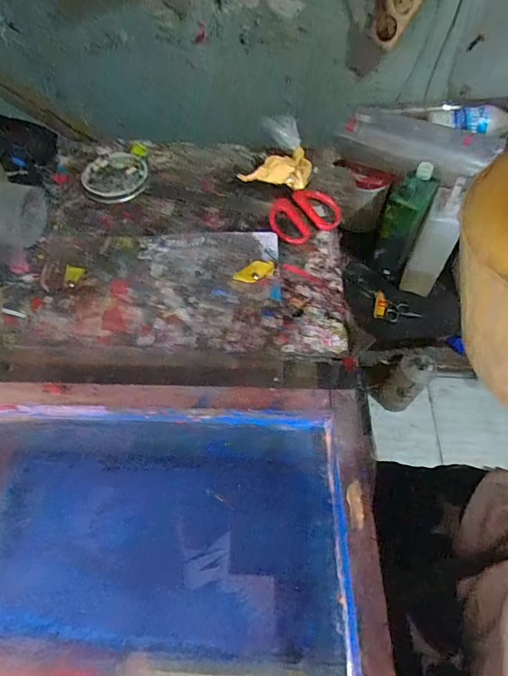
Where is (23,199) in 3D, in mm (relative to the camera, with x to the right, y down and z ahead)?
(-310, -186, 576)

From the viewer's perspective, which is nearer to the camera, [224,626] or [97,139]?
[224,626]

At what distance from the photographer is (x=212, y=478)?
0.415m

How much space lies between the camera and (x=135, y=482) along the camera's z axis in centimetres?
41.2

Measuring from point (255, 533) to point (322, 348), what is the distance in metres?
0.212

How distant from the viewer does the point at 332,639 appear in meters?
0.343

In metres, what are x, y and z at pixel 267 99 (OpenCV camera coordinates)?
(0.035, -0.619, 1.109)

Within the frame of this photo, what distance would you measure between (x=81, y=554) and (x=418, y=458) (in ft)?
2.894

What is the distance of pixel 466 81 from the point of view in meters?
0.952

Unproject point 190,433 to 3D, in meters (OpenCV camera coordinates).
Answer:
(-0.066, 0.099, 0.433)

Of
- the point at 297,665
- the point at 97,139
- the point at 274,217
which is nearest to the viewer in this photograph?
the point at 297,665

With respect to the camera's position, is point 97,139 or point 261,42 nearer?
point 97,139

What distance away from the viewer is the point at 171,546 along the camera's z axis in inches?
15.13

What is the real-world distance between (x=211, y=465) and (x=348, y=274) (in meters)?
0.613

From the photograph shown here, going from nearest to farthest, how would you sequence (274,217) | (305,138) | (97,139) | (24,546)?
(24,546)
(274,217)
(97,139)
(305,138)

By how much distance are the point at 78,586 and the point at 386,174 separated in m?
0.827

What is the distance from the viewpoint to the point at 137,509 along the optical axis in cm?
40.0

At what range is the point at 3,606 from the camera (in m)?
0.352

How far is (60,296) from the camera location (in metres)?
0.536

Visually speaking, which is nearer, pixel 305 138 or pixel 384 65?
pixel 384 65

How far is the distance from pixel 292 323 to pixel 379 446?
0.693m

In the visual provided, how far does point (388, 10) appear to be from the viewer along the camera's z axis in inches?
30.85

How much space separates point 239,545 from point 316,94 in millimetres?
1052
